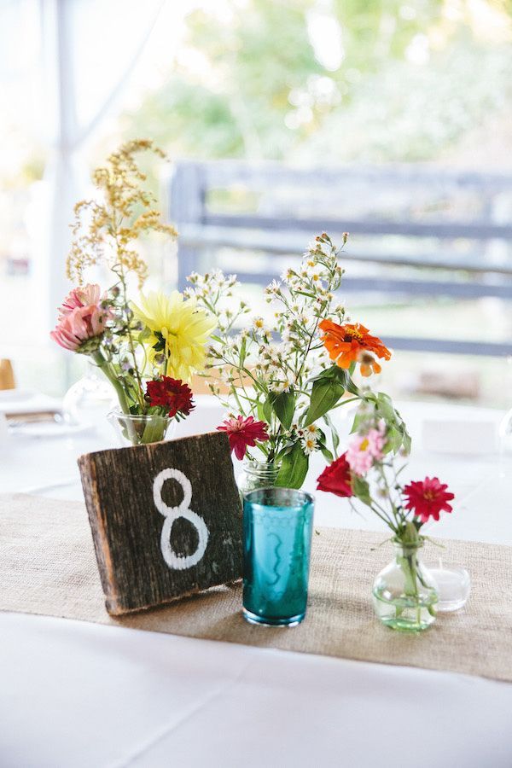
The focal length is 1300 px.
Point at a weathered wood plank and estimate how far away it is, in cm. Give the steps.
Location: (164, 520)
Endpoints: (138, 608), (186, 438)
Size in pixels = √((186 - 138)² + (608 - 438)²) = 177 px
Actual size ≈ 15.6 cm
Distance from the camera = focal length · actual size / size in pixels = 1300 · 15.6 / 177 = 114.6 cm
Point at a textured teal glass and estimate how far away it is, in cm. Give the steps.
Location: (276, 555)
Endpoints: (274, 625), (279, 488)
Size in pixels = √((279 - 274)² + (625 - 488)²) = 137 px
Actual size ≈ 11.6 cm
Distance from the camera = focal length · actual size / size in pixels = 1300 · 11.6 / 137 = 110.1 cm
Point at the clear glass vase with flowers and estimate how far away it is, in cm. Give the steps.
Location: (125, 324)
Endpoints: (110, 155), (154, 439)
Size in pixels = √((154 - 110)² + (439 - 155)²) = 287 px
Actual size ≈ 26.0 cm
Distance from the camera = focal length · actual size / size in pixels = 1300 · 26.0 / 287 = 117.8 cm
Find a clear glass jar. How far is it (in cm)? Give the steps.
Location: (405, 590)
Endpoints: (405, 543), (406, 631)
Size in pixels = √((406 - 405)² + (631 - 543)²) = 88 px
Actual size ≈ 7.5 cm
Distance from the camera = focal length · actual size / size in pixels = 1300 · 7.5 / 88 = 110.8 cm
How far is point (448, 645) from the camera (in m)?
1.078
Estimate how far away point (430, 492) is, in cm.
107.0
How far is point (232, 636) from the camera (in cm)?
108.7
